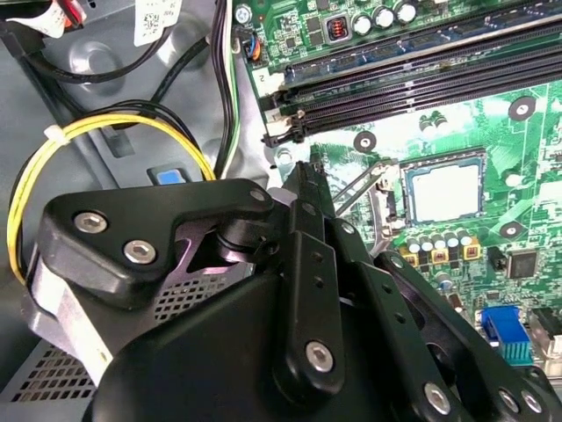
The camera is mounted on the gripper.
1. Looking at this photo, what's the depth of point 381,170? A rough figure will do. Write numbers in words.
nineteen centimetres
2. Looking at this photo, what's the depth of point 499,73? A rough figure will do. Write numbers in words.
fifteen centimetres
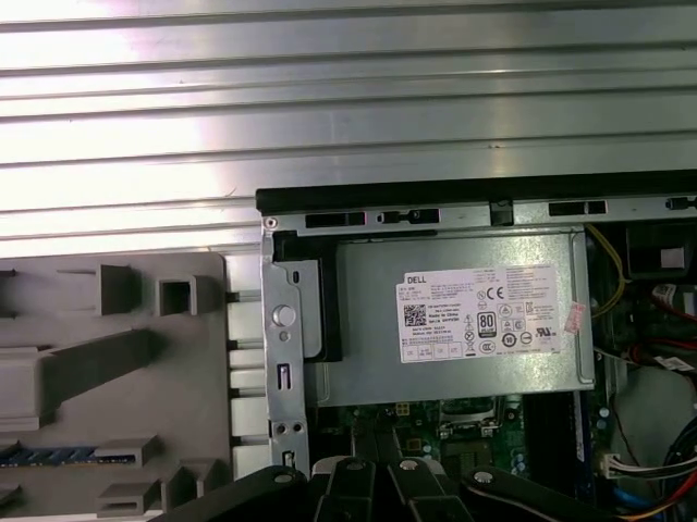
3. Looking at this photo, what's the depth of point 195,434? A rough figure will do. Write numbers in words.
thirty-five centimetres
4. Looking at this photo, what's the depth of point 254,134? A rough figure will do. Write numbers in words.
thirty-seven centimetres
